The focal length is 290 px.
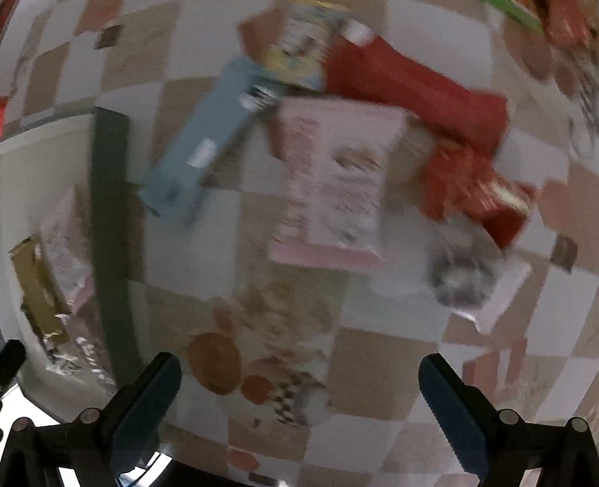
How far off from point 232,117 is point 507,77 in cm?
14.9

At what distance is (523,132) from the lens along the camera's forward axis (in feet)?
0.365

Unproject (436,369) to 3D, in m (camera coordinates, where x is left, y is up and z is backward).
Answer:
(-0.047, -0.042, -0.083)

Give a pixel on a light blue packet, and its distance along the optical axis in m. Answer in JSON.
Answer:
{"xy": [198, 140], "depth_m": 0.137}

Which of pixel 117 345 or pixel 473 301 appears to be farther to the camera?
pixel 117 345

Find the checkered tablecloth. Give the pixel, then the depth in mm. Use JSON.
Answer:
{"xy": [390, 364], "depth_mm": 147}

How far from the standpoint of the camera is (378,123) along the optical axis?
0.395ft

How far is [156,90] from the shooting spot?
137 millimetres

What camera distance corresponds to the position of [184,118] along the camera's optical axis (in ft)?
0.453

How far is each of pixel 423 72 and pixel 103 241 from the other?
18.9 centimetres

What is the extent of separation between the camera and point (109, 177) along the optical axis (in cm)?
13.8

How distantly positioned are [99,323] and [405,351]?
0.589 feet

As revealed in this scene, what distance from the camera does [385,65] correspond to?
0.109 meters

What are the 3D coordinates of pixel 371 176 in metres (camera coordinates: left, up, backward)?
(-0.033, 0.032, -0.129)

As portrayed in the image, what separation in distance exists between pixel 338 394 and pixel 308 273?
3.10 inches

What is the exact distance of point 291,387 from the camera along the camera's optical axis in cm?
16.1

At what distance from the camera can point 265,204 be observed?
14.1cm

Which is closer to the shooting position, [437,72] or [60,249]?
[437,72]

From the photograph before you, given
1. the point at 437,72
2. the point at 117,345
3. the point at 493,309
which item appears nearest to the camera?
the point at 437,72

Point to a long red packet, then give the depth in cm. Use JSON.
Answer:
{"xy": [413, 88], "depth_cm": 10.6}

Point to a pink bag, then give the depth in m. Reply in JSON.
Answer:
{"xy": [336, 182], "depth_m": 0.133}

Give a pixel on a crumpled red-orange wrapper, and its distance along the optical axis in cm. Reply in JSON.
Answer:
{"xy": [474, 186], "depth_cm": 11.3}
